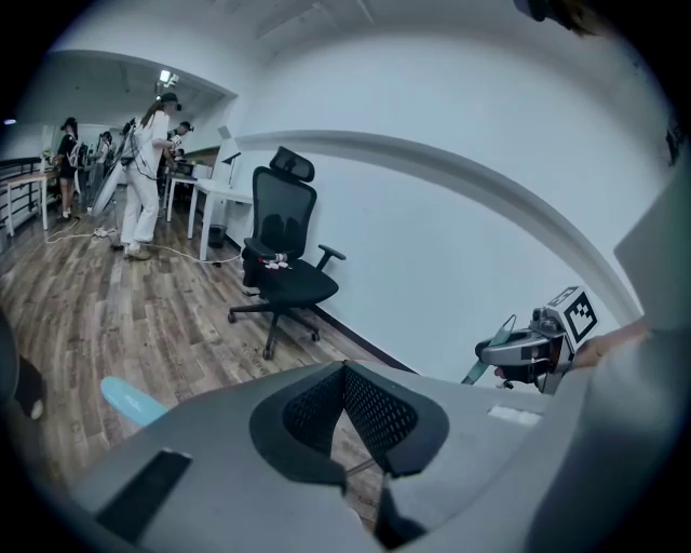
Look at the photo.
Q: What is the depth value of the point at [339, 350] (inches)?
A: 47.0 in
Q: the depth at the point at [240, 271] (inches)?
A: 62.8 in
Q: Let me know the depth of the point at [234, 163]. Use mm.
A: 1880 mm
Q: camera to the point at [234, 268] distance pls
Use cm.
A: 160.7 cm
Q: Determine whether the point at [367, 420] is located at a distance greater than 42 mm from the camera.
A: Yes
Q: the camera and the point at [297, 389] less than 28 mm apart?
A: No
